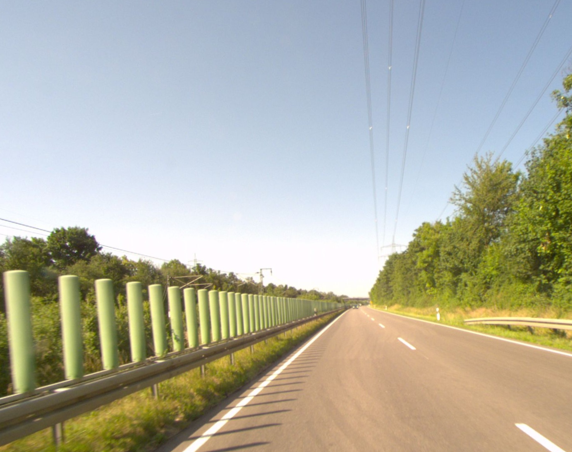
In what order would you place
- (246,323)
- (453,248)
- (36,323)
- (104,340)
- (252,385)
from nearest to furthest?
1. (104,340)
2. (252,385)
3. (36,323)
4. (246,323)
5. (453,248)

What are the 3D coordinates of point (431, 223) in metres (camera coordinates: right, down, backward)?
(18.36, -0.41, -45.49)

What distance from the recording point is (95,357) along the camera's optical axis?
5219 mm

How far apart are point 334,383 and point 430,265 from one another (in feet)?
130

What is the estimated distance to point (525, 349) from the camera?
1058 cm

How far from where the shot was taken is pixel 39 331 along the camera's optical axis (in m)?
8.60

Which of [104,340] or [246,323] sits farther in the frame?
[246,323]

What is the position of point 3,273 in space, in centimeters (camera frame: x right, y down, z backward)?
(-2992, 583, -4692)

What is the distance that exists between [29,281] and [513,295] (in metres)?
51.0

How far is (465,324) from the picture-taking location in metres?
19.9

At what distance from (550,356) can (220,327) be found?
30.0 ft

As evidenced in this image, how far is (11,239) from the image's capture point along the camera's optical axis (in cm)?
4791

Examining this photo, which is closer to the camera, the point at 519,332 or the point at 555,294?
the point at 519,332

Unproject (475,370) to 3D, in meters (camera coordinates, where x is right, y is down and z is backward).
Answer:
(4.48, 3.32, -7.80)

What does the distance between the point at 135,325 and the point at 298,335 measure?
44.9ft

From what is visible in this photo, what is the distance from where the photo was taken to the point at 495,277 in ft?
77.9

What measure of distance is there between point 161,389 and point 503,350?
1016 cm

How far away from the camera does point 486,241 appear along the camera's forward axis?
2984cm

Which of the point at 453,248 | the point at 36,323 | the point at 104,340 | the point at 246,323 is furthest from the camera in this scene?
the point at 453,248

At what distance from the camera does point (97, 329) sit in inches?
207

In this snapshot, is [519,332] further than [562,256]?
No

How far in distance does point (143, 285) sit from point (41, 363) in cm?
7114

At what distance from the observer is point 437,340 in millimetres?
14419
